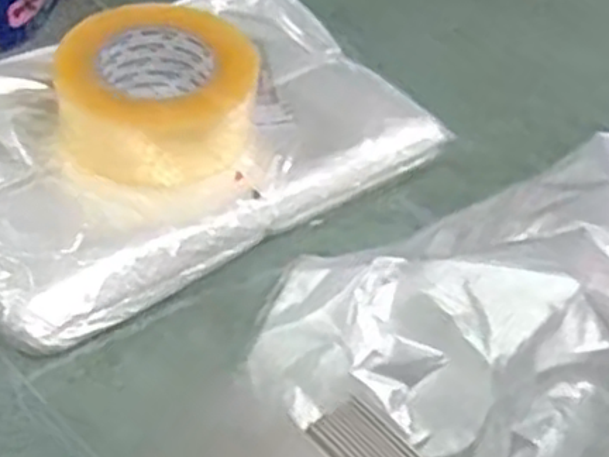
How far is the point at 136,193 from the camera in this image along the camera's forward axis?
547mm

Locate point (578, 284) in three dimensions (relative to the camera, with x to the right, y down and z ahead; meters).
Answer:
(0.129, 0.027, 0.443)

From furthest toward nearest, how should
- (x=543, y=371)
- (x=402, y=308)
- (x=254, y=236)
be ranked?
(x=254, y=236) → (x=402, y=308) → (x=543, y=371)

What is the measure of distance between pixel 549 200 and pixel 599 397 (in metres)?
0.11

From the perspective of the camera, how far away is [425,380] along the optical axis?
0.47m

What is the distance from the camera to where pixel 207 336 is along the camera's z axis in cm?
52.9

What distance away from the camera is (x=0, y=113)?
58.0cm

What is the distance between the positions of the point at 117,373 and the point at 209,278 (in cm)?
9.0

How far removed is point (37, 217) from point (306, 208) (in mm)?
179

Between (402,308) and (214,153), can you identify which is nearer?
(402,308)

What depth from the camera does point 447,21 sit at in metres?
0.81

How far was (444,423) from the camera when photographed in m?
0.47

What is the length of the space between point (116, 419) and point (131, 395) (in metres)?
0.02

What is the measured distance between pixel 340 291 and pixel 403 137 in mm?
167

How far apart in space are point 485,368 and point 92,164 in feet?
0.89

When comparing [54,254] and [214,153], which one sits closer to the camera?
[54,254]

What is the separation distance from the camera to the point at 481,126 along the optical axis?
0.71 metres

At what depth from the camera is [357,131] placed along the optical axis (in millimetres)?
630

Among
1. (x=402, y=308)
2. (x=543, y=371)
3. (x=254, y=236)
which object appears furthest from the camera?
(x=254, y=236)

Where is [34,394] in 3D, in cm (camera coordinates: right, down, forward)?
(-15.5, 9.5, 48.2)

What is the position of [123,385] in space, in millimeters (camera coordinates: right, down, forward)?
(-106, 92, 498)

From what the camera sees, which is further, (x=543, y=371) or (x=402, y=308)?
(x=402, y=308)

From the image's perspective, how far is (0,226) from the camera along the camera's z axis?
52.3cm
